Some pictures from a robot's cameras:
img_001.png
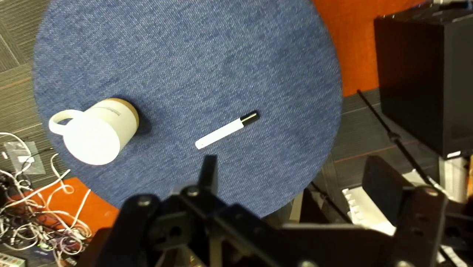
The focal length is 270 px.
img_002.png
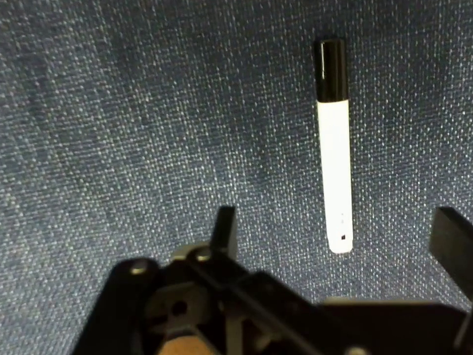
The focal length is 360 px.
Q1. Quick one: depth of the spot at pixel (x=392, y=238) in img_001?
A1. 0.081 metres

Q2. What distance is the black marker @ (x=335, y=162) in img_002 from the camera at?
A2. 0.222 metres

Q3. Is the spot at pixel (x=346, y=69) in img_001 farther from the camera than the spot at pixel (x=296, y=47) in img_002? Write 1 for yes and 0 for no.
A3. 1

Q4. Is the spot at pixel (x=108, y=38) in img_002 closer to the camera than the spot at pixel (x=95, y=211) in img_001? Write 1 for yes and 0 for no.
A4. 1

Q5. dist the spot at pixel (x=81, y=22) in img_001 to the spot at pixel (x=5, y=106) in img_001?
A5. 1.312 metres

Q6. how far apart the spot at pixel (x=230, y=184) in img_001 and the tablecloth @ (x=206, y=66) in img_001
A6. 0.260 metres

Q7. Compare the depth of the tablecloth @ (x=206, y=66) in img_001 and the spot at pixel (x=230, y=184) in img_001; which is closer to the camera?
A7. the tablecloth @ (x=206, y=66) in img_001

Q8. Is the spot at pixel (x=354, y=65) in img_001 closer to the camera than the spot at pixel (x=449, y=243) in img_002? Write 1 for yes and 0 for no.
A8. 0

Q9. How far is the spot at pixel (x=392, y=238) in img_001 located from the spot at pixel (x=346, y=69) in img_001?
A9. 1.395 metres

